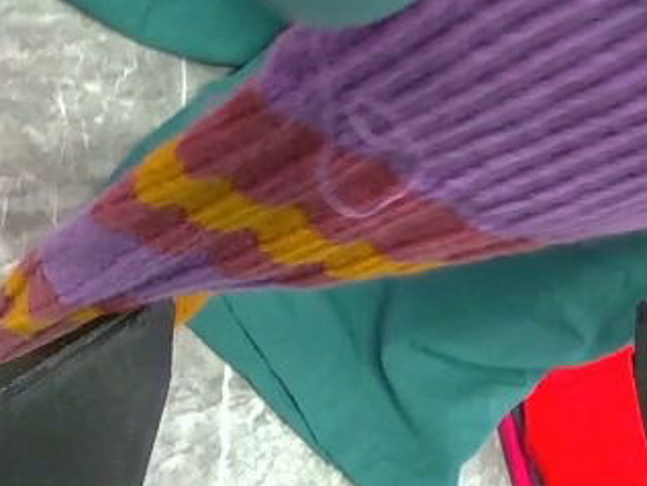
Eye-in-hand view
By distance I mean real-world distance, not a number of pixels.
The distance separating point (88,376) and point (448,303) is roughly 39.2 cm.
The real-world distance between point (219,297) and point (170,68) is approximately 14.2 cm.
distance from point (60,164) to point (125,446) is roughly 30.9 cm
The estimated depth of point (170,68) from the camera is 48.6 cm.
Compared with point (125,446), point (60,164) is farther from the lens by 28.4 cm.
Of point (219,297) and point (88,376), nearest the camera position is point (88,376).
